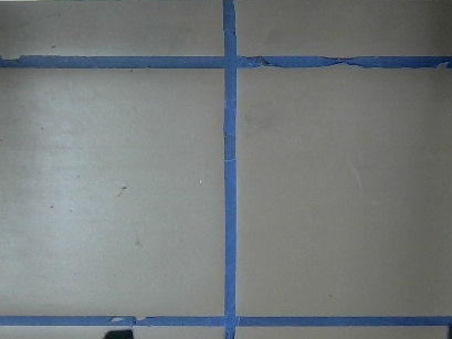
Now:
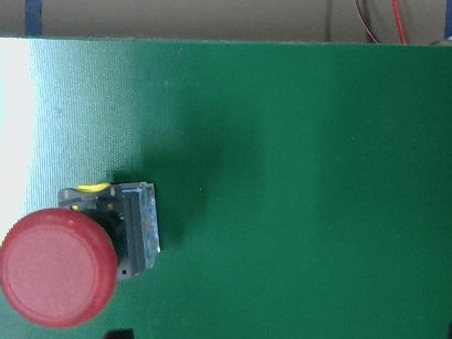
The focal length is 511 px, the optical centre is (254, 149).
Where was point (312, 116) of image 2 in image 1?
out of view
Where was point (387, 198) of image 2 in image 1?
out of view
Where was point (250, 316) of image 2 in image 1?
out of view
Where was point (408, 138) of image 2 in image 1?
out of view
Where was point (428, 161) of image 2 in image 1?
out of view
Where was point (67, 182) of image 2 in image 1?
out of view
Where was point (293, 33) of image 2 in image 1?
out of view
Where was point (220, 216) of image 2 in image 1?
out of view
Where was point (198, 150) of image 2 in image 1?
out of view
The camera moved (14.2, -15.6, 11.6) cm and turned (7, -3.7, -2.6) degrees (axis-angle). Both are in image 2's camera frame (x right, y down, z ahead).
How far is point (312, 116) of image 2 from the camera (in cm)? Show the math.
Match in image 1: out of view, so can't triangulate
Depth by eye ≈ 21.7 cm
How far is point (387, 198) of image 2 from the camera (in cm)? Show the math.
Match in image 1: out of view, so can't triangulate
Depth by eye ≈ 21.9 cm
